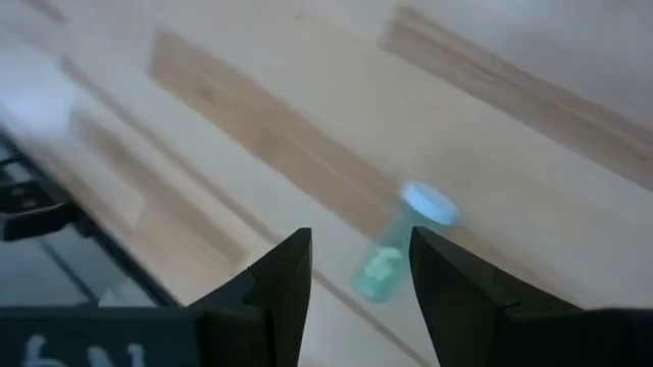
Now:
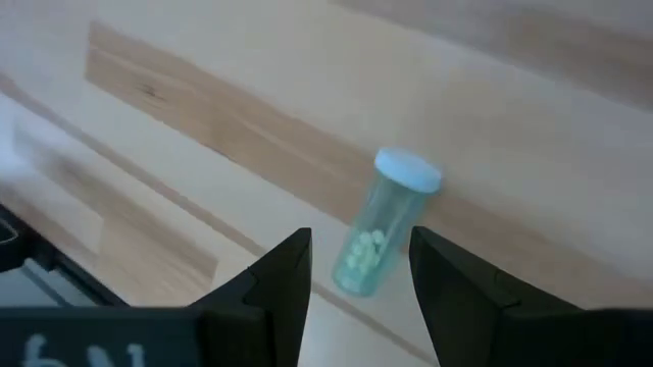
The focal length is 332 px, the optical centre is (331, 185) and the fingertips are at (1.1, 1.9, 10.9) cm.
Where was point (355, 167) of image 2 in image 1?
[382, 191]
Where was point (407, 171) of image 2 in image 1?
[428, 203]
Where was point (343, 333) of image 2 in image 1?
[353, 335]
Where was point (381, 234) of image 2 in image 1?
[397, 252]
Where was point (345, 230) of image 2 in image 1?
[365, 244]
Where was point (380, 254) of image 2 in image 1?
[395, 268]
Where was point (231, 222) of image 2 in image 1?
[262, 220]
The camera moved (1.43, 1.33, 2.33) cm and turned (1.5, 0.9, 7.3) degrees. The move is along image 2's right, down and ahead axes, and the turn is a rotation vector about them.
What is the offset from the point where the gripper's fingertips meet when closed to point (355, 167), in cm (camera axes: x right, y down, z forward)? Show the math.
Match in image 1: (382, 191)
Lens distortion: small
With the camera's turn undone = (382, 191) rotated by (-1.5, -0.9, -7.3) degrees = (378, 193)
Shift in y = 193 - 167 = 26 px
Pixels from centre = 193 - 185 = 8 px
Depth = (focal length * move down - pixels from centre * move ahead) / shift = (332 * 1.33 - 8 * 2.33) / 26 = (441.56 - 18.64) / 26 = 422.92 / 26 = 16.3 cm
Right of the camera = (x - centre x) * depth / focal length = (355 - 331) * 16.3 / 332 = 1.2 cm
Down from the camera = (y - centre y) * depth / focal length = (167 - 185) * 16.3 / 332 = -0.9 cm
Offset = (right, down, depth) - fingertips = (1.2, -0.9, 16.3) - (1.1, 1.9, 10.9) = (0.1, -2.8, 5.4) cm
Would the fingertips close on that exact spot? no
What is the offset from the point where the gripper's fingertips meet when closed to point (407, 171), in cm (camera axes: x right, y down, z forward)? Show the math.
Match in image 1: (428, 203)
Lens distortion: small
With the camera's turn undone = (428, 203) rotated by (-1.5, -0.9, -7.3) degrees = (425, 199)
Shift in y = 199 - 171 = 28 px
Pixels from centre = 199 - 185 = 14 px
Depth = (focal length * move down - pixels from centre * move ahead) / shift = (332 * 1.33 - 14 * 2.33) / 28 = (441.56 - 32.62) / 28 = 408.94 / 28 = 14.6 cm
Right of the camera = (x - centre x) * depth / focal length = (407 - 331) * 14.6 / 332 = 3.3 cm
Down from the camera = (y - centre y) * depth / focal length = (171 - 185) * 14.6 / 332 = -0.6 cm
Offset = (right, down, depth) - fingertips = (3.3, -0.6, 14.6) - (1.1, 1.9, 10.9) = (2.2, -2.5, 3.7) cm
Would the fingertips close on that exact spot? no
